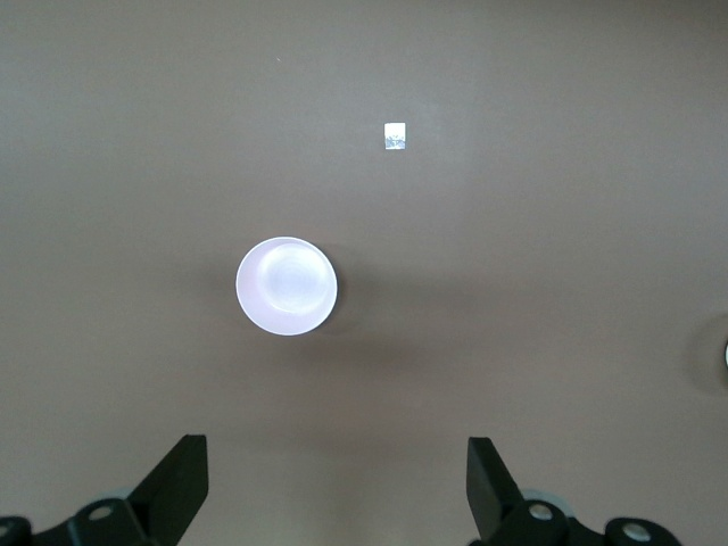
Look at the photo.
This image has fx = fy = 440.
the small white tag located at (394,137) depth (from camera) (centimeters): 53.3
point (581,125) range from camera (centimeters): 52.7
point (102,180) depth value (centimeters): 54.6
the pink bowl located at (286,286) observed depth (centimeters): 57.2
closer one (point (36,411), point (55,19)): point (55,19)
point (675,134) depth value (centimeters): 52.8
